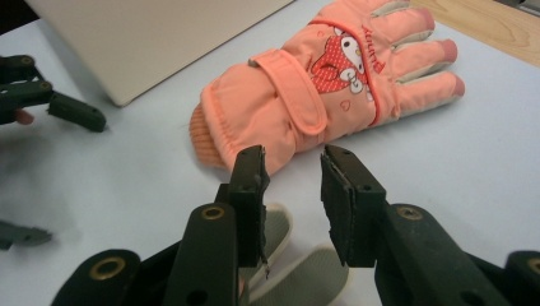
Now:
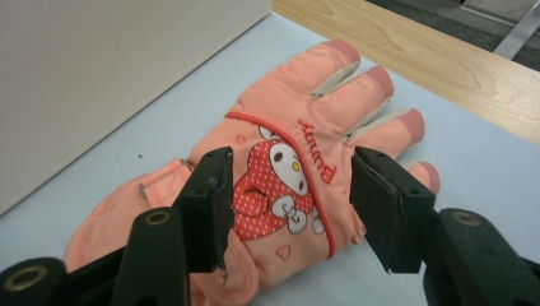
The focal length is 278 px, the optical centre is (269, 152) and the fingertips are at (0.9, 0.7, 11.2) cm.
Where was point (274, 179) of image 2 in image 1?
[343, 57]
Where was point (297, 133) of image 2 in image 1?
[360, 32]
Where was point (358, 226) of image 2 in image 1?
[397, 101]
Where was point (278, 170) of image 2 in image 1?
[346, 51]
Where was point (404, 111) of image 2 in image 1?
[442, 39]
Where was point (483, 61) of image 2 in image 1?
[520, 21]
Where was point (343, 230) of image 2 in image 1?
[386, 102]
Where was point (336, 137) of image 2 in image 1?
[387, 44]
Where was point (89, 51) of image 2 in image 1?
out of view
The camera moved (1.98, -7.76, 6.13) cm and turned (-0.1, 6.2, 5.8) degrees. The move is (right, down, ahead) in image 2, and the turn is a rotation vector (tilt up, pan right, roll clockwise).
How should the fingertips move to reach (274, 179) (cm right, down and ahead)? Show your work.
Match in image 1: (343, 57)
Lens distortion: small
Corrected for the turn = (343, 57) rotated by (0.1, -6.2, -5.8) degrees = (302, 53)
Parallax in y = 53 - 179 = -126 px
Pixels from centre = 53 - 152 = -99 px
Depth = (focal length * move down - pixels from centre * move ahead) / parallax = (278 * (-7.76) - (-99) * 6.13) / (-126) = (-2157.28 - (-606.87)) / (-126) = -1550.41 / (-126) = 12.3 cm
Right of the camera = (x - centre x) * depth / focal length = (274 - 269) * 12.3 / 278 = 0.2 cm
Down from the camera = (y - centre y) * depth / focal length = (179 - 152) * 12.3 / 278 = 1.2 cm
From the fingertips = (right, down, depth) - fingertips = (0.2, 1.2, 12.3) - (0.9, 0.7, 11.2) = (-0.7, 0.5, 1.1) cm
Would the fingertips close on that exact spot? maybe
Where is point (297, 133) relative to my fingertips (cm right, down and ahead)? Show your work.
Match in image 1: (360, 32)
Lens distortion: small
Corrected for the turn = (360, 32) rotated by (0.1, -6.2, -5.8) degrees = (316, 28)
Parallax in y = 28 - 133 = -105 px
Pixels from centre = 28 - 152 = -124 px
Depth = (focal length * move down - pixels from centre * move ahead) / parallax = (278 * (-7.76) - (-124) * 6.13) / (-105) = (-2157.28 - (-760.12)) / (-105) = -1397.16 / (-105) = 13.3 cm
Right of the camera = (x - centre x) * depth / focal length = (297 - 269) * 13.3 / 278 = 1.3 cm
Down from the camera = (y - centre y) * depth / focal length = (133 - 152) * 13.3 / 278 = -0.9 cm
From the fingertips = (right, down, depth) - fingertips = (1.3, -0.9, 13.3) - (0.9, 0.7, 11.2) = (0.4, -1.6, 2.1) cm
Would the fingertips close on that exact spot? no
